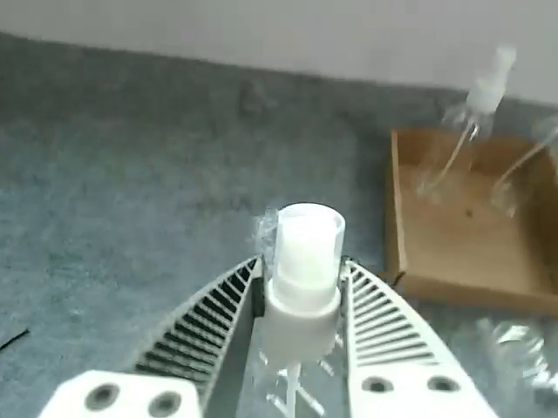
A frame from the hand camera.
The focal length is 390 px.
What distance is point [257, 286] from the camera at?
About 12.4 centimeters.
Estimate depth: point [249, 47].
46.7 centimeters.
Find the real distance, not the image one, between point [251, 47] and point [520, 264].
Just about 36.1 centimeters.
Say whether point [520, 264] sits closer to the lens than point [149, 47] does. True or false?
True
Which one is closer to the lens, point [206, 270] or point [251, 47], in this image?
The nearer one is point [206, 270].
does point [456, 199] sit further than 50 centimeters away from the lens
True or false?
False
